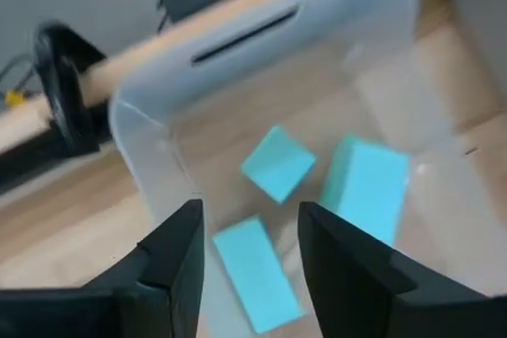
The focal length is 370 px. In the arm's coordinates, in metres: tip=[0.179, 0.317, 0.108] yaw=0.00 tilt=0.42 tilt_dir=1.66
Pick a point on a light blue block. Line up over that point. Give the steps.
Light blue block: pixel (247, 254)
Spot straight below the gripper: (254, 201)
Gap right in the image ≈ -0.005 m
Gap up in the image ≈ -0.029 m
Image right, in the arm's axes = (cos(yaw), sin(yaw)) = (cos(0.00), sin(0.00)) = (1.000, 0.000)
Image up, in the arm's axes = (-sin(yaw), cos(yaw)) = (0.000, 1.000)
Move = gap right * image right + gap up * image up = -0.005 * (1.000, 0.000) + (-0.029) * (0.000, 1.000) = (-0.005, -0.029) m
New position = tip + move = (0.179, 0.317) + (-0.005, -0.029) = (0.174, 0.288) m
Length of the move = sqrt((-0.005)^2 + (-0.029)^2) = 0.029 m
Lined up before moving (within 0.02 m)? 0.029 >= 0.02, so no
